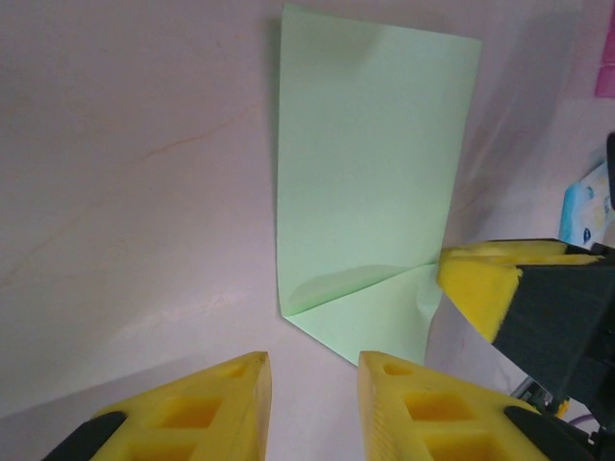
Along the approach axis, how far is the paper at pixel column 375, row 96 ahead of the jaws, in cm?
About 8.2 cm.
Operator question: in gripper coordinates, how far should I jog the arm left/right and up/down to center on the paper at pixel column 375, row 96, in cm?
2.3 cm to the right, 5.6 cm up.
